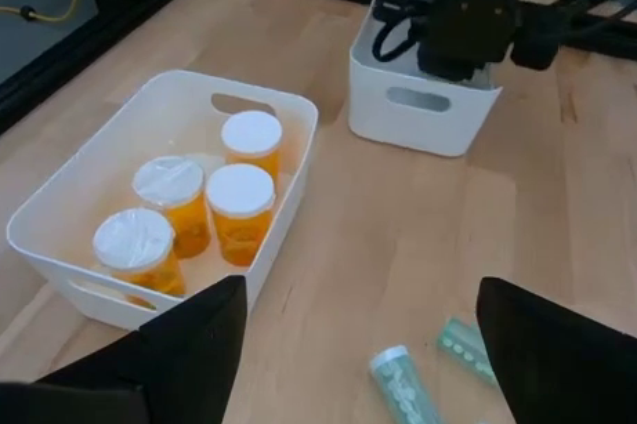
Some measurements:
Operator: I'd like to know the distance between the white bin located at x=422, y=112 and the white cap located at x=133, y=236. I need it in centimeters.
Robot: 27.2 cm.
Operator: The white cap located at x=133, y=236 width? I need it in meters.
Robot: 0.043 m.
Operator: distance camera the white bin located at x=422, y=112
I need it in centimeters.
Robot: 40.7 cm.
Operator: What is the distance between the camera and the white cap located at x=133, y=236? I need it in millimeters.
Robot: 262 mm.
